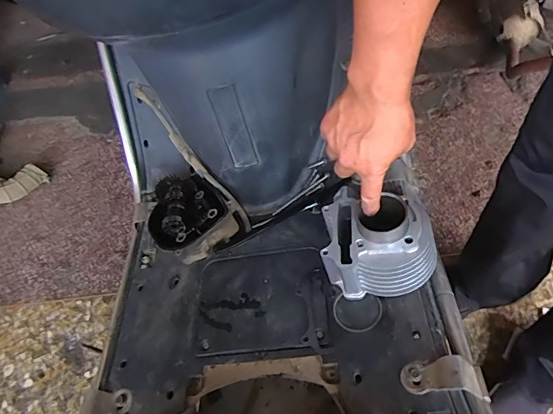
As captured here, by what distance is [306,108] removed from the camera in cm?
60.3

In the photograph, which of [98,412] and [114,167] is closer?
[98,412]

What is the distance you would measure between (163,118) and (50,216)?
509 millimetres

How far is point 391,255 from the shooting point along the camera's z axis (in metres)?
0.483

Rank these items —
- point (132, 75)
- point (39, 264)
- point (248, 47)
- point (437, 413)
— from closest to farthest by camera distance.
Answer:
point (437, 413) → point (248, 47) → point (132, 75) → point (39, 264)

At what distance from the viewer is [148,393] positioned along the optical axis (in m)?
0.517

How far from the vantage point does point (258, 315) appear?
21.23 inches

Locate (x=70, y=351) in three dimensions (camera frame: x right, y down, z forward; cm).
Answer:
(-38.6, 27.0, 80.8)

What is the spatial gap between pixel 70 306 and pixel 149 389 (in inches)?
16.56

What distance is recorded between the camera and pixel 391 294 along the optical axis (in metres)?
0.509

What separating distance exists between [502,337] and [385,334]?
422 millimetres

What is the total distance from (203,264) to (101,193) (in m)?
0.505

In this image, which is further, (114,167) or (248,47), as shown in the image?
(114,167)

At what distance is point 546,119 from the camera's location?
1.475ft

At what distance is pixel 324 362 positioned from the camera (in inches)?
19.39

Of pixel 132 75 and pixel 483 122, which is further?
pixel 483 122

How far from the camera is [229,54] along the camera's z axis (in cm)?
49.3

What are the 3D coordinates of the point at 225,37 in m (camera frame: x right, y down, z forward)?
(-0.056, -0.185, 0.470)

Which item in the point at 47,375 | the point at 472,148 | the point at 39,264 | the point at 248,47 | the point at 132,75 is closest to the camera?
the point at 248,47

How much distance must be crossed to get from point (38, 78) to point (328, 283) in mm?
1065

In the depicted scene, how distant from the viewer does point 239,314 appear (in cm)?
54.7

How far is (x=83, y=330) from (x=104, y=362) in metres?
0.309

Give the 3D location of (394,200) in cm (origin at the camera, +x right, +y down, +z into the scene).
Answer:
(13.4, -0.7, 49.0)
